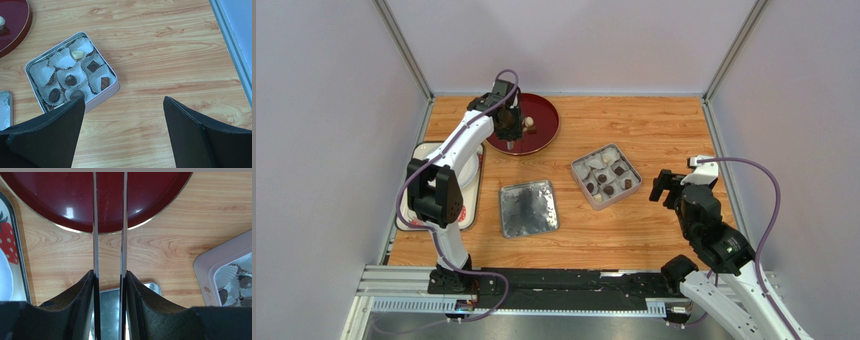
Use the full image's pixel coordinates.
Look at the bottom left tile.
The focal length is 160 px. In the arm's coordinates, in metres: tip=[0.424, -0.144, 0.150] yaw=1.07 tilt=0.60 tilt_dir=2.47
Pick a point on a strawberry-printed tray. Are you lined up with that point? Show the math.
Strawberry-printed tray: at (1, 234)
Spot straight below the gripper: (101, 243)
Error right in the image ≈ -0.165 m
Error up in the image ≈ 0.018 m
Image right, in the arm's axes = (cos(yaw), sin(yaw)) = (cos(1.07), sin(1.07)) = (0.480, 0.877)
Image up, in the arm's axes = (-sin(yaw), cos(yaw)) = (-0.877, 0.480)
Move = error right × image right + error up × image up = -0.165 × (0.480, 0.877) + 0.018 × (-0.877, 0.480) = (-0.095, -0.136) m
Goal = tip + move = (0.424, -0.144) + (-0.095, -0.136) = (0.329, -0.280) m
Length of the move = √((-0.095)² + (-0.136)²) = 0.166 m
Lined up (within 0.02 m)? 0.166 ≥ 0.02, so no
